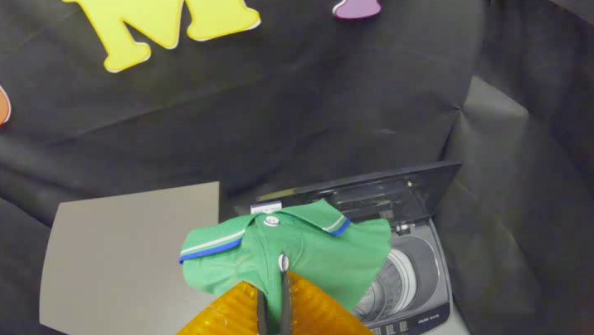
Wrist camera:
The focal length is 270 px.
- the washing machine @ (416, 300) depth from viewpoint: 469 mm
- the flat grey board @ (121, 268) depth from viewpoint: 291 mm
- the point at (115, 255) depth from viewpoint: 303 mm
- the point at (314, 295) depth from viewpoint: 114 mm
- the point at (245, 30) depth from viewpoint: 487 mm
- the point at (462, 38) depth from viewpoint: 516 mm
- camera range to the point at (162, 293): 274 mm
